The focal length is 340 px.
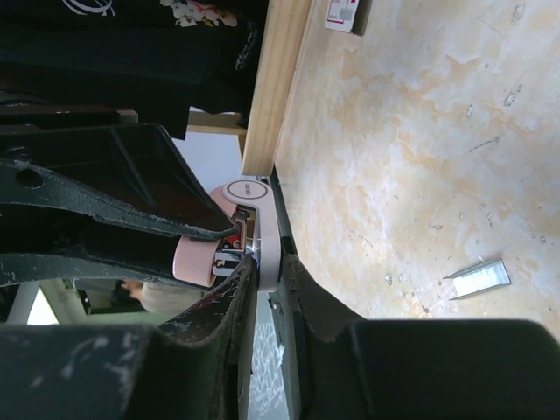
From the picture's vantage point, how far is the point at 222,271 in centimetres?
14.1

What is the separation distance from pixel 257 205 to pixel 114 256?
2.70 inches

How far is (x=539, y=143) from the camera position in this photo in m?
0.15

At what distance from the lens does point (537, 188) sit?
0.15 meters

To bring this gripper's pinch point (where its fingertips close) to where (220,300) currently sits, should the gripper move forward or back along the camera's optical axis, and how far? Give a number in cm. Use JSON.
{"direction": "back", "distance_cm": 5.8}

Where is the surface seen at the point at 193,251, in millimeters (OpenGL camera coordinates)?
(-34, -15, -137)

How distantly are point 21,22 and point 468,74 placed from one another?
455 millimetres

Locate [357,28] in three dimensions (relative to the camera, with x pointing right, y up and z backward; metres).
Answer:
(0.068, 0.162, -0.299)

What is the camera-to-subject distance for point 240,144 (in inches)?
25.08

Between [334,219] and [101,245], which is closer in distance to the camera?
[101,245]

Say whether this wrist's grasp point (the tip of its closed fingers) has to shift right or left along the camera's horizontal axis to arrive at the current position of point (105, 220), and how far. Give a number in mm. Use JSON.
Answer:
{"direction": "left", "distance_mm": 67}

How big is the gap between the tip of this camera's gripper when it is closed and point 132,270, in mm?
62

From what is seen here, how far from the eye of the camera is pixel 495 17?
6.68 inches

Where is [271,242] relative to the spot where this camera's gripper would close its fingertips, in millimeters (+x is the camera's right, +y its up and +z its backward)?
(0, 8, 10)

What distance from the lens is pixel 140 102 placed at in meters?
0.42

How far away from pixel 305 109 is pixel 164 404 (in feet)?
1.42

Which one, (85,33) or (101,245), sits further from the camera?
(85,33)

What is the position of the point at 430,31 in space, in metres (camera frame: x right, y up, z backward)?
(0.095, 0.115, -0.215)

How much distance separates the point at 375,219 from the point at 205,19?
35.8cm

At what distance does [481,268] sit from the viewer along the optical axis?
0.17 m

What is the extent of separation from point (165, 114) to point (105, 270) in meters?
0.33

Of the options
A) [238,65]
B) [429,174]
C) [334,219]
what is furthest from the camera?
[238,65]

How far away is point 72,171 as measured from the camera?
149mm

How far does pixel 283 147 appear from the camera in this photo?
537mm

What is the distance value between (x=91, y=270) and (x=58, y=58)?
0.32 meters

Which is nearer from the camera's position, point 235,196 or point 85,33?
point 235,196

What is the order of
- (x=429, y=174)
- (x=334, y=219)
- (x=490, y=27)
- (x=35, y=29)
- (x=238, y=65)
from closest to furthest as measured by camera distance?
(x=490, y=27) → (x=429, y=174) → (x=334, y=219) → (x=35, y=29) → (x=238, y=65)
